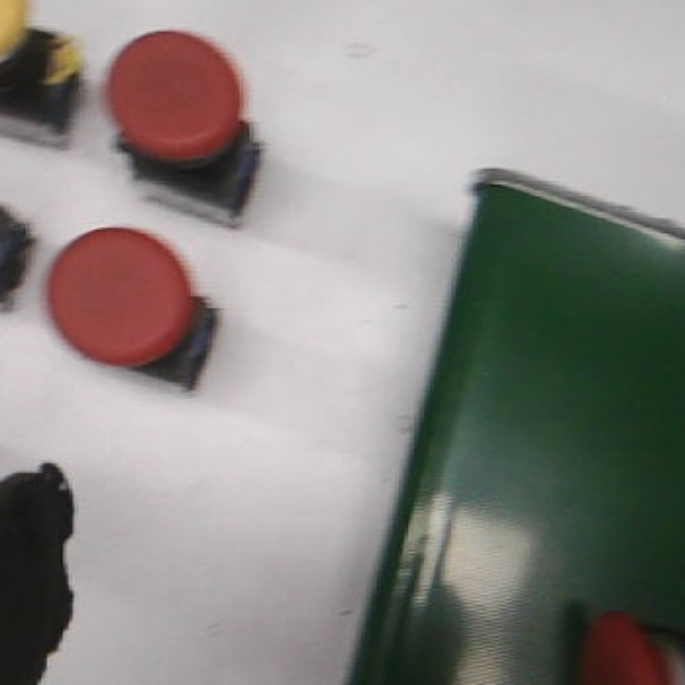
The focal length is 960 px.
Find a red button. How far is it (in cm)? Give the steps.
Pixel: (116, 291)
Endpoints: (89, 234), (151, 359)
Span in the image = sqrt((151 - 89)^2 + (359 - 234)^2) = 140 px
True span: about 3.7 cm
Depth = focal length * true span / span in the image = 960 * 3.7 / 140 = 25.4 cm
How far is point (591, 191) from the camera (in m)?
0.357
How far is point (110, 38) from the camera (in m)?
0.344
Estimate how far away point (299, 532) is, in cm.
31.7
